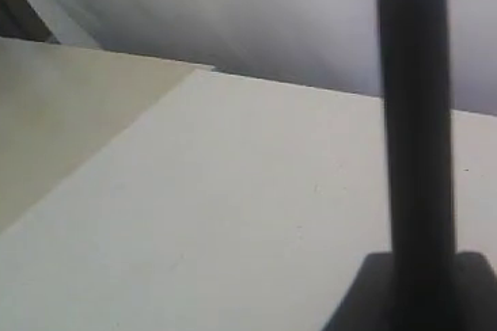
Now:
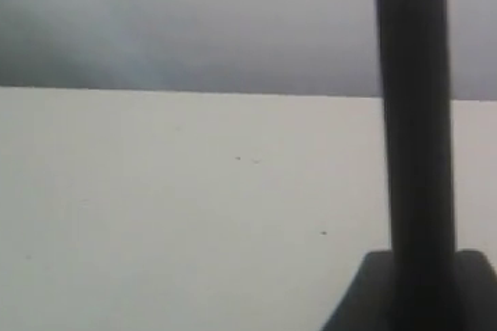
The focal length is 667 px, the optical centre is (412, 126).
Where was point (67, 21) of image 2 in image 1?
[335, 26]
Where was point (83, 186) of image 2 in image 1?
[341, 168]
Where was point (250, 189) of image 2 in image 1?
[478, 193]
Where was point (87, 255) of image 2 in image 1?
[344, 226]
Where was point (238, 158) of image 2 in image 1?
[469, 164]
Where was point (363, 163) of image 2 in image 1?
out of view
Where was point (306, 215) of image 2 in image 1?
out of view
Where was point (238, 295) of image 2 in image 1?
hidden
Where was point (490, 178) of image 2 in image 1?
out of view
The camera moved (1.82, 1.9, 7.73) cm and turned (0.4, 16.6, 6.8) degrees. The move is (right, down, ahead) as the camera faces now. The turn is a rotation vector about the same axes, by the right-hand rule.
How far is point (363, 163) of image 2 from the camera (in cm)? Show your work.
In image 1: out of view, so can't triangulate
Depth ~ 51.2 cm
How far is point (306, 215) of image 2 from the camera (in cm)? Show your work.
In image 1: out of view, so can't triangulate
Depth ~ 49.1 cm
